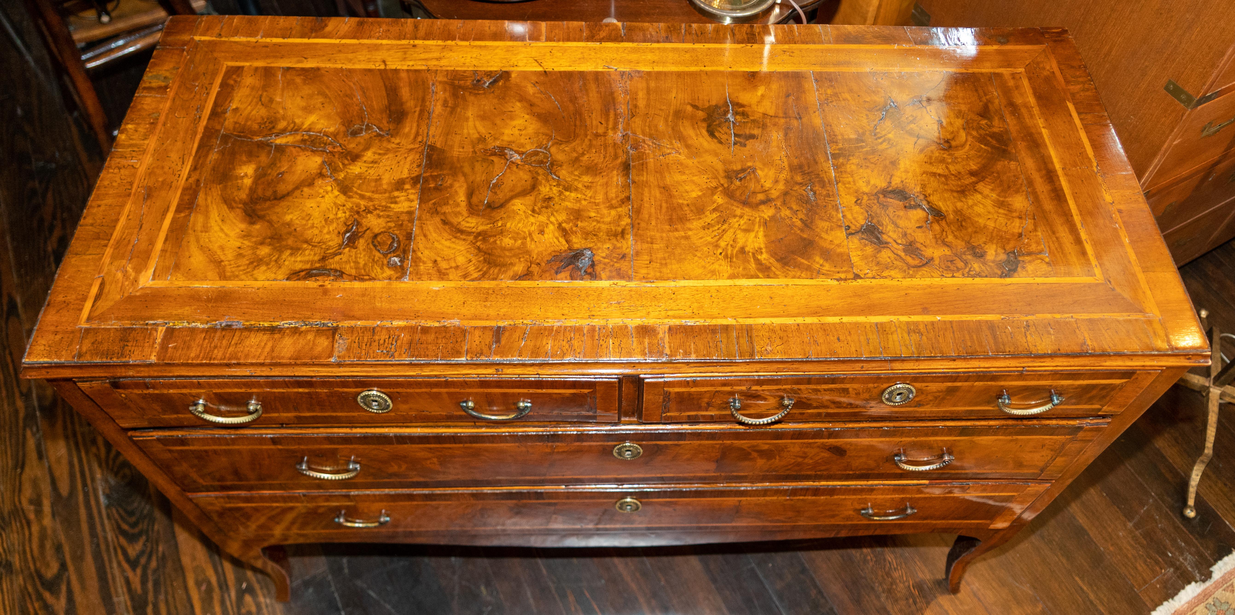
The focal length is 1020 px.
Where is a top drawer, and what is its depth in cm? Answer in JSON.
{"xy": [351, 400], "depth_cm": 106.4}
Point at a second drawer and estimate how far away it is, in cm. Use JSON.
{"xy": [608, 457], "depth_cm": 118.2}
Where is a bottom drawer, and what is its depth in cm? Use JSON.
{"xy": [620, 514], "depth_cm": 132.3}
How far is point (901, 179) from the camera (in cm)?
113.8
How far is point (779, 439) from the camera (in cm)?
115.1
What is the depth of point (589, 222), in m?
1.096
